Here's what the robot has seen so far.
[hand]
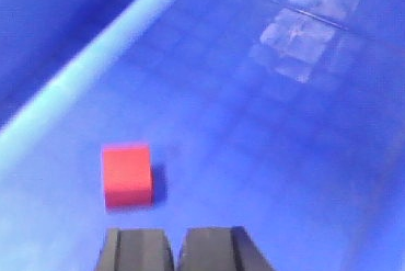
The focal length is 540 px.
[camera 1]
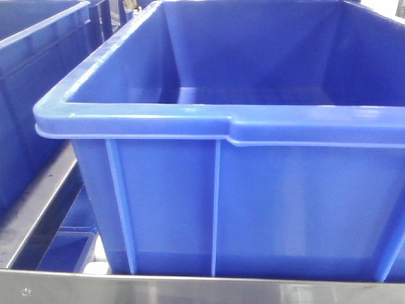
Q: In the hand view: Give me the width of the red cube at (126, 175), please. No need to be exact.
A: Approximately 38 mm
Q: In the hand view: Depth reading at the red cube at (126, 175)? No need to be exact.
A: Approximately 397 mm
